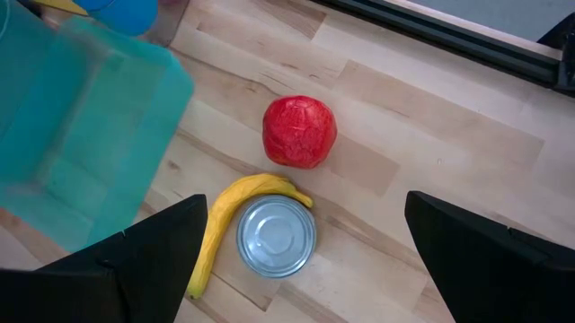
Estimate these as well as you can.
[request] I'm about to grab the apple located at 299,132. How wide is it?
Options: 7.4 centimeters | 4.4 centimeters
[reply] 7.4 centimeters
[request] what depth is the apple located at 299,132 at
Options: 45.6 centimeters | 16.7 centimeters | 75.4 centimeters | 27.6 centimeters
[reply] 27.6 centimeters
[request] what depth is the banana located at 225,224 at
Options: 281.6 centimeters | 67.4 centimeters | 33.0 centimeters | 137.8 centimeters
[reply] 33.0 centimeters
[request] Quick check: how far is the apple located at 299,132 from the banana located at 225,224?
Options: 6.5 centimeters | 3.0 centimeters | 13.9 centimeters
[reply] 13.9 centimeters
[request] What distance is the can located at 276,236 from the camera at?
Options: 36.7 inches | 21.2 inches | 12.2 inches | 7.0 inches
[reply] 12.2 inches
